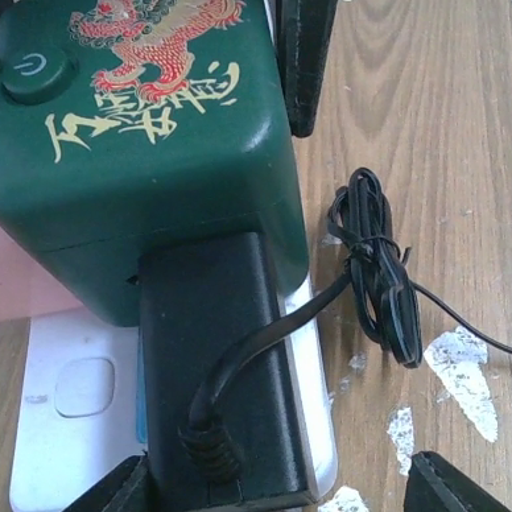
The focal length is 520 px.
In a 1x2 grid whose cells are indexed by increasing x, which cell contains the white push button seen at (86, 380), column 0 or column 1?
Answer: Column 0
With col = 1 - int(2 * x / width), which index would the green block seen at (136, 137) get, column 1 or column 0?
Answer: Column 1
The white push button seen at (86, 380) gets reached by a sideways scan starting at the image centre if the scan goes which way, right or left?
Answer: Left
